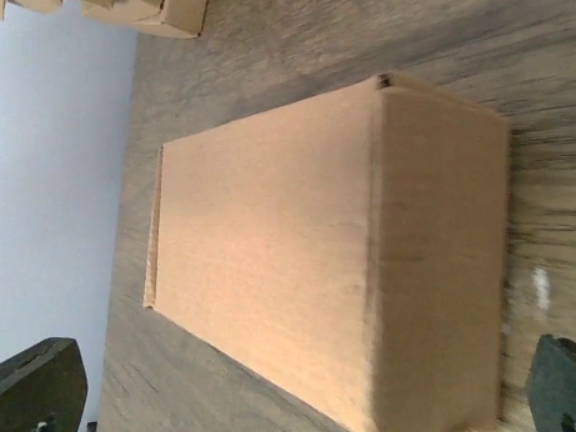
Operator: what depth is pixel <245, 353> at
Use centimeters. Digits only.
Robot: 17.0
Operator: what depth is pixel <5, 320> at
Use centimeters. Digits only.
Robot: 56.1
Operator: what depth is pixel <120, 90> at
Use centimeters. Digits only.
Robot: 60.8
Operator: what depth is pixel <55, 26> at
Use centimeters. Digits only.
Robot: 56.7
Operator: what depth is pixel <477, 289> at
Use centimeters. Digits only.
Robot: 13.6
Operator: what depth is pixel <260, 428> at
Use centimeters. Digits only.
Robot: 26.1
